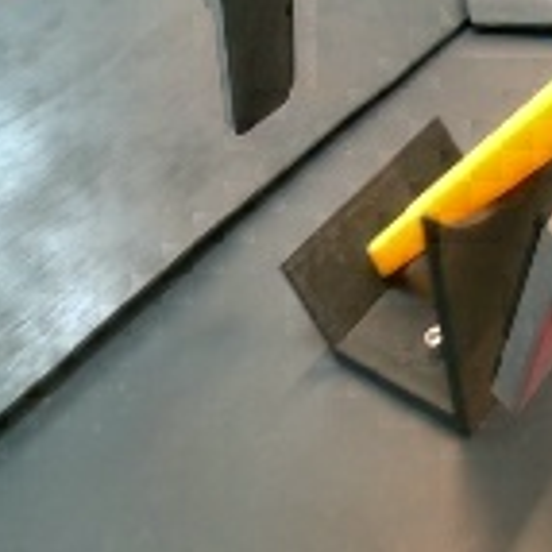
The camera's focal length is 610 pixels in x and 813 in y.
Pick the farther one: the point at column 341, row 341 or the point at column 79, row 411. the point at column 79, row 411
What's the depth to the point at column 279, row 499? I need it in centimeters. 24.6 centimetres
The point at column 345, row 210: less than 10 centimetres from camera? Answer yes or no. no
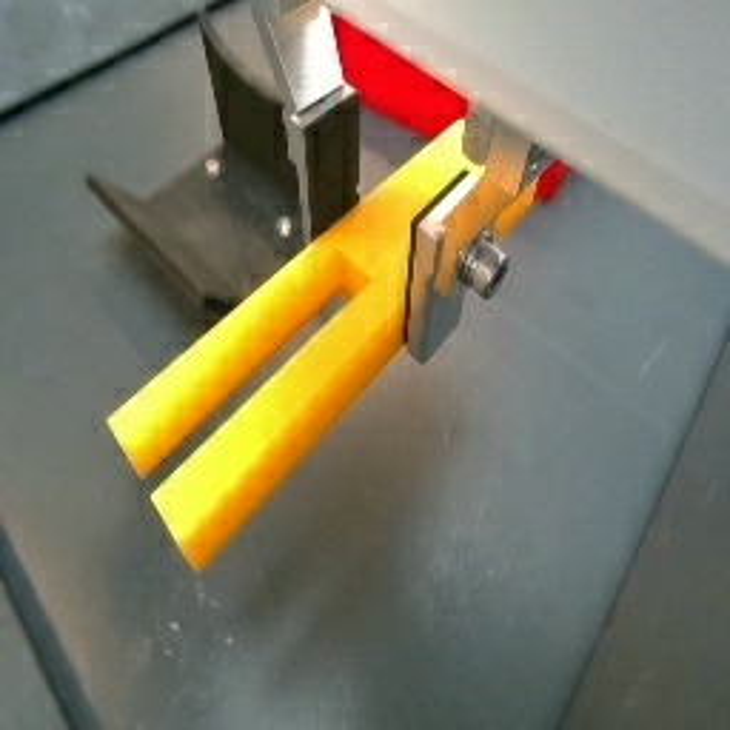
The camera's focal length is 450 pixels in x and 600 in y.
Pick the farther one: the point at column 534, row 163 or the point at column 420, row 460. the point at column 420, row 460
What's the depth to the point at column 511, row 266? I need it in centimeters. 27.9 centimetres
The point at column 509, row 489: less than 10 centimetres from camera? Answer yes or no. no
